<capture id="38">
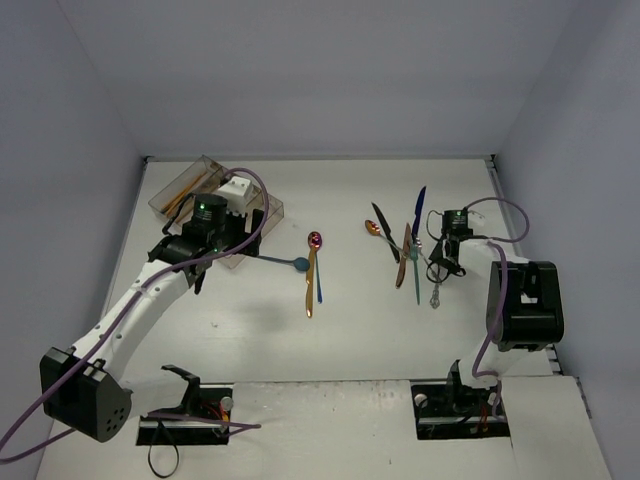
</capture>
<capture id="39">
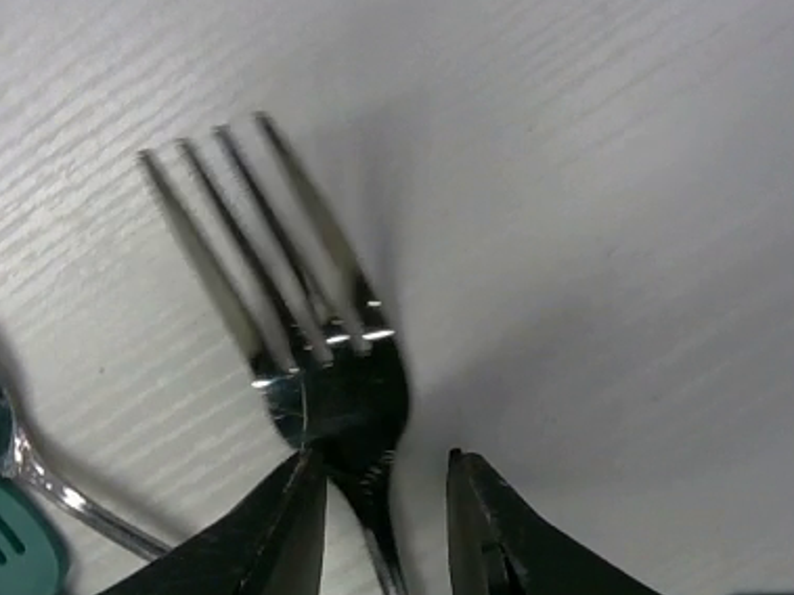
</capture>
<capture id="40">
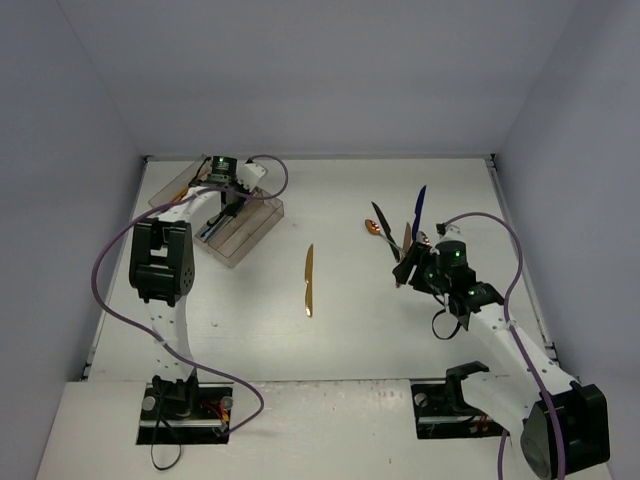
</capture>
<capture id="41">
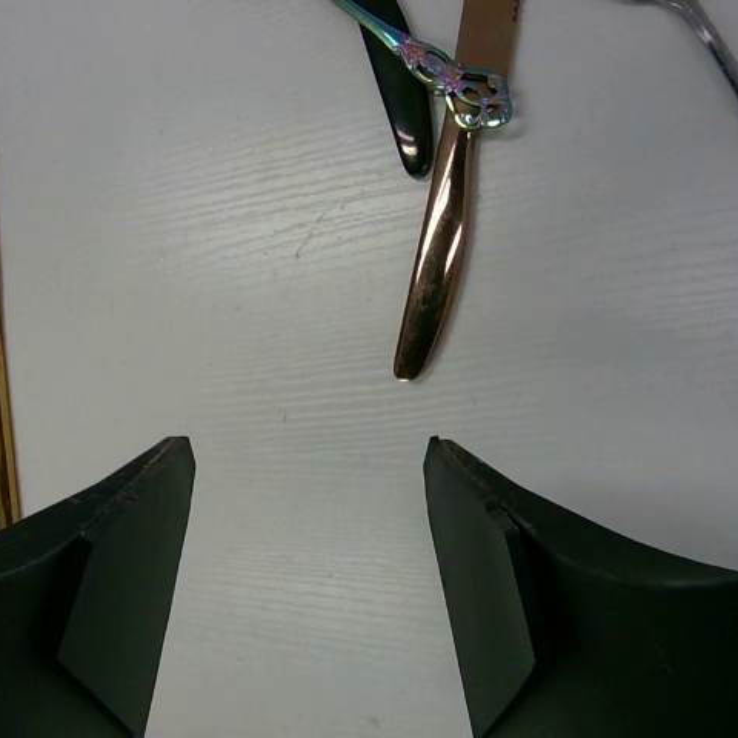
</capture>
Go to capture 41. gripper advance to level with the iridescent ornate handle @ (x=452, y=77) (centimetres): 13.3
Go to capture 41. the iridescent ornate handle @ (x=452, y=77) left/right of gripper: right
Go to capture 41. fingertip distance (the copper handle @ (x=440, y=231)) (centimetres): 11.1
